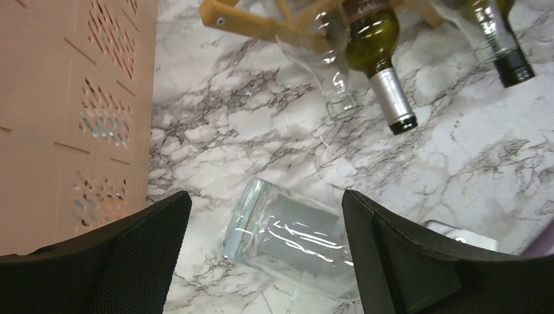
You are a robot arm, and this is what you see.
Question: Which half of the picture (right or left) would you mask so that the part of the pink perforated organizer @ x=80, y=42 disappears?
Answer: left

Question: If this photo were rotated 180 degrees, would the bottle @ x=374, y=34 end up left of centre?
Answer: yes

Question: If the goal is to get the bottle @ x=374, y=34 farther from the photo's vertical midline, should I tap its left or right side?
Answer: left

